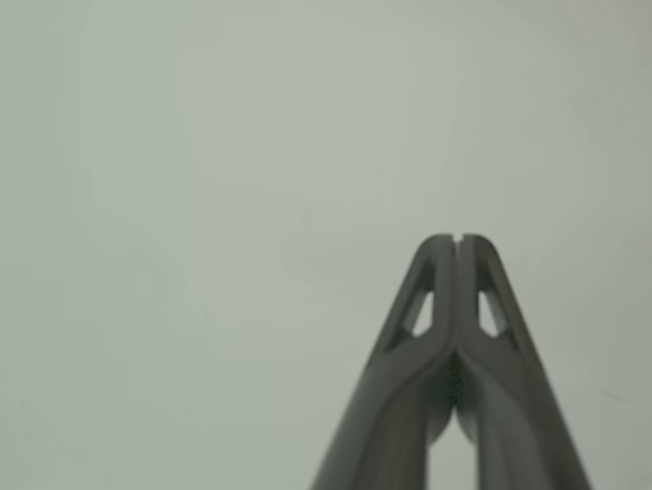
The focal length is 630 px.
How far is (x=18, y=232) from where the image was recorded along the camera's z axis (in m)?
0.771

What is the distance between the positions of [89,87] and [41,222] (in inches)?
6.91

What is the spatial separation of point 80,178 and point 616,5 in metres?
0.577

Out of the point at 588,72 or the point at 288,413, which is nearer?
the point at 588,72

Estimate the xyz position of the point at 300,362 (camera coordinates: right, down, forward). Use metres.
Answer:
(-0.030, 0.146, 0.813)

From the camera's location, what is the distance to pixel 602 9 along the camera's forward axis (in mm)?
537

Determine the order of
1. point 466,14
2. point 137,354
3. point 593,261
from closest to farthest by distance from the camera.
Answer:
point 466,14 < point 593,261 < point 137,354

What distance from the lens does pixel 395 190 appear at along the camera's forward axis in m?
0.670

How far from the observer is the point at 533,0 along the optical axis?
54.6 cm

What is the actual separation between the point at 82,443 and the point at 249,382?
10.35 inches

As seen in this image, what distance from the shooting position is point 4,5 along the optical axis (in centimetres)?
63.9

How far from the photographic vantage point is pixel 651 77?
0.560 metres

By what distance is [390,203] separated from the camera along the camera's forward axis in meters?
0.679

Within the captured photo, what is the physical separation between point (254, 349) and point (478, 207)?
0.335 metres

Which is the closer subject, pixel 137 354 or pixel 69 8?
pixel 69 8

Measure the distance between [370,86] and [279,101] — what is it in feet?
0.304

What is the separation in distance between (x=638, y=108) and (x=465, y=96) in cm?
17.8

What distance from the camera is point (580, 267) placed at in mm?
681

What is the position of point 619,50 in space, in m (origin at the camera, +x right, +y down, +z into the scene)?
(0.280, -0.189, 0.554)

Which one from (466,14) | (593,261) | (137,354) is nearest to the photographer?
(466,14)

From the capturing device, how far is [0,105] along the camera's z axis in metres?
0.694

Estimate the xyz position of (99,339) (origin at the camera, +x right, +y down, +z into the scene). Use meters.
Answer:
(-0.269, 0.113, 0.837)
